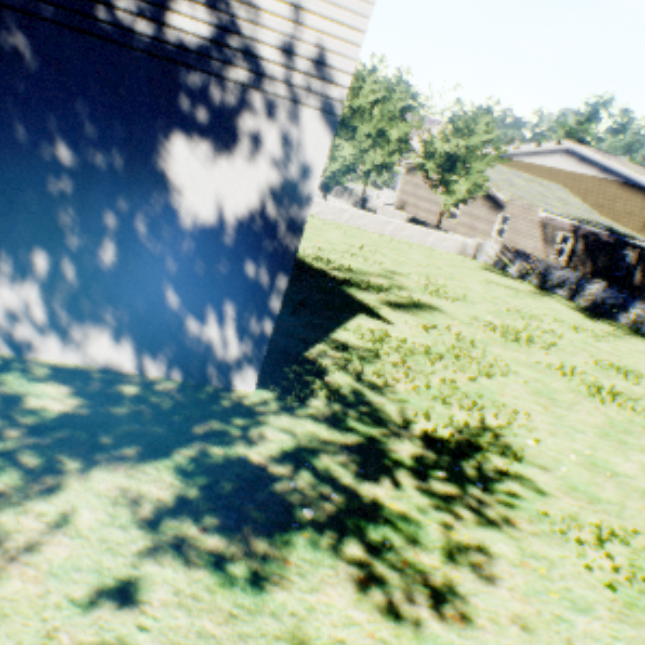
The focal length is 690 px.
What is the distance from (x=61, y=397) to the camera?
22.6 ft

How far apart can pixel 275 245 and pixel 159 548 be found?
393cm

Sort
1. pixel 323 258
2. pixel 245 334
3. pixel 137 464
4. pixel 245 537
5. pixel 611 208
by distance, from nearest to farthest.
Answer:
pixel 245 537, pixel 137 464, pixel 245 334, pixel 323 258, pixel 611 208

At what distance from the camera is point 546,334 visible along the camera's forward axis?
20390 millimetres

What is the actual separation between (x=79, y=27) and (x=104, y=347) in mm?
3512

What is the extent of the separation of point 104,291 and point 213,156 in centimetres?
192

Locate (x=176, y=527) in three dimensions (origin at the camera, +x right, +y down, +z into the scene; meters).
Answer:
(-1.16, 1.54, 5.59)

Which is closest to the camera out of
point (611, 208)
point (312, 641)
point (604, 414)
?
point (312, 641)

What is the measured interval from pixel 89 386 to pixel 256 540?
2655mm

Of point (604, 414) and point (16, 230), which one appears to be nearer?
point (16, 230)

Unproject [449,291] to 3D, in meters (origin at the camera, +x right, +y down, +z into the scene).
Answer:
(3.87, -1.13, 22.23)

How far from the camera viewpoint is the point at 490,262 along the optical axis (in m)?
37.3

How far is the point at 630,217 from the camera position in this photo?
48.1 m

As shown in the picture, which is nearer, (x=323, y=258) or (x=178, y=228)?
(x=178, y=228)

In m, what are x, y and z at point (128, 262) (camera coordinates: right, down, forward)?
(-2.18, -0.69, 7.55)

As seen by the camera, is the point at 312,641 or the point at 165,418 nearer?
the point at 312,641

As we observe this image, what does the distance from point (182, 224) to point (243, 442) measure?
245cm

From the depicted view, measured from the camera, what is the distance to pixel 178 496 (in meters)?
5.99

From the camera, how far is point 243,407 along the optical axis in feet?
26.9

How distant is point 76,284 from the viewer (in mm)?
7404

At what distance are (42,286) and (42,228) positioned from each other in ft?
2.13

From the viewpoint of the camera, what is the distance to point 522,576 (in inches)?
268

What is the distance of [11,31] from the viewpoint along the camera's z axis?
245 inches
